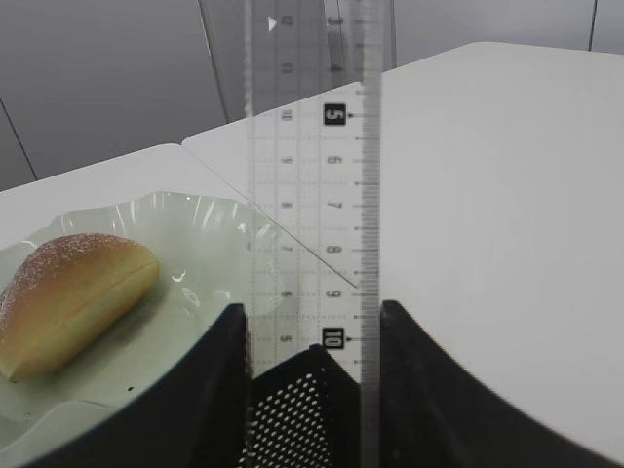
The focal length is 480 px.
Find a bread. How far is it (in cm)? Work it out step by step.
Pixel: (81, 280)
Edge pixels: (27, 257), (97, 336)
Size in pixels = √((97 − 27)² + (336 − 257)²) = 106 px
Actual size ≈ 6.4 cm
Depth = focal length × actual size ÷ size in pixels = 480 × 6.4 ÷ 106 = 29.0 cm
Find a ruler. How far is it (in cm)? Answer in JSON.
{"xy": [313, 146], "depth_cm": 11.1}
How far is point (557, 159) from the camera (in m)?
0.461
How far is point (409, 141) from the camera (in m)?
0.551
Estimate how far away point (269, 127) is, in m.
0.111
